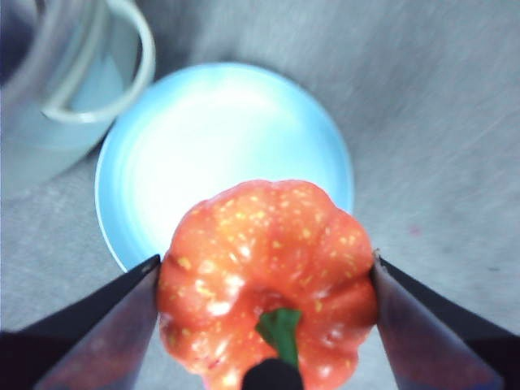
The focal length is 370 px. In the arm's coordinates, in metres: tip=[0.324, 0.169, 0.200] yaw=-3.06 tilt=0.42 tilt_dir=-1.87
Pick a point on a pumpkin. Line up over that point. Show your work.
Pumpkin: at (267, 280)
Going straight down, the gripper lands at: (266, 264)
Gap right in the picture ≈ -0.004 m
Gap up in the picture ≈ 0.000 m
Picture right, in the arm's axes = (cos(yaw), sin(yaw)) = (cos(-3.06), sin(-3.06)) = (-0.997, -0.082)
Picture up, in the arm's axes = (-sin(yaw), cos(yaw)) = (0.082, -0.997)
Move = gap right × picture right + gap up × picture up = -0.004 × (-0.997, -0.082) + 0.000 × (0.082, -0.997) = (0.004, 0.000) m
Target = tip + move = (0.324, 0.169) + (0.004, 0.000) = (0.328, 0.169) m
Length of the move = √(0.004² + 0.000²) = 0.004 m
Already lined up (within 0.02 m)? 0.004 < 0.02, so yes
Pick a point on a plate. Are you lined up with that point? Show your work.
Plate: at (227, 154)
Going straight down, the gripper lands at: (266, 264)
Gap right in the picture ≈ -0.003 m
Gap up in the picture ≈ 0.062 m
Picture right, in the arm's axes = (cos(yaw), sin(yaw)) = (cos(-3.06), sin(-3.06)) = (-0.997, -0.082)
Picture up, in the arm's axes = (-sin(yaw), cos(yaw)) = (0.082, -0.997)
Move = gap right × picture right + gap up × picture up = -0.003 × (-0.997, -0.082) + 0.062 × (0.082, -0.997) = (0.008, -0.062) m
Target = tip + move = (0.324, 0.169) + (0.008, -0.062) = (0.332, 0.107) m
Length of the move = √(0.008² + (-0.062)²) = 0.063 m
Lined up (within 0.02 m)? 0.063 ≥ 0.02, so no
